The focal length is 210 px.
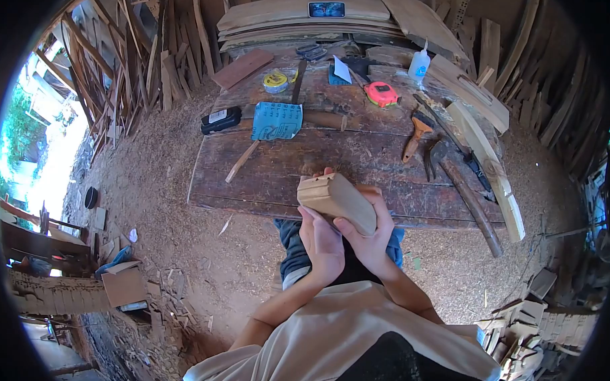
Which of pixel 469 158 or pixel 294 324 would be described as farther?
pixel 469 158

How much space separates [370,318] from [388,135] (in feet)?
1.200

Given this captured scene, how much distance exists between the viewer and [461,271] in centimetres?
104.9

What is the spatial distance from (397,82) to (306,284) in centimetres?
53.2

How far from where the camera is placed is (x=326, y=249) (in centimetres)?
25.0

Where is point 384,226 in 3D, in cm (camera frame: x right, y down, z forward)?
(10.8, 4.8, 26.1)

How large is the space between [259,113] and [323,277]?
350 mm

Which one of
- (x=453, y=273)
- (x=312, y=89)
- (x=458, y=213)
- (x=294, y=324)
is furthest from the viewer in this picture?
(x=453, y=273)

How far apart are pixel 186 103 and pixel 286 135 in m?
1.727

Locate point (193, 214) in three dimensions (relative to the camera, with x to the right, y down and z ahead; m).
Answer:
(-0.800, 0.165, 1.308)

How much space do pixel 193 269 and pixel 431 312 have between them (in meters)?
1.407

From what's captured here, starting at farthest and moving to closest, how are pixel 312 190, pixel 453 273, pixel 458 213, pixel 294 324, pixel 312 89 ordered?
pixel 453 273, pixel 312 89, pixel 458 213, pixel 294 324, pixel 312 190

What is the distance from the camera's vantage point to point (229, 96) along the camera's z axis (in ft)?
1.575

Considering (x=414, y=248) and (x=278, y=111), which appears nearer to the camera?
(x=278, y=111)

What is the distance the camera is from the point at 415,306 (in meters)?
0.310

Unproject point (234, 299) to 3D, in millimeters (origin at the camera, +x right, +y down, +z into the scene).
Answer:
(-465, 709, 1146)

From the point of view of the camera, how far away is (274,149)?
1.373ft

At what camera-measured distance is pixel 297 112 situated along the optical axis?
1.337 ft

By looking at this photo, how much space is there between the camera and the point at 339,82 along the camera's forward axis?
46.5cm

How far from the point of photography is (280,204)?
38.6cm

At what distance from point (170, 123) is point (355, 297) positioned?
201.8cm

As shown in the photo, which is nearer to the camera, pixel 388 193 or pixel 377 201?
pixel 377 201

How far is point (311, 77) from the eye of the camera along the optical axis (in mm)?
478
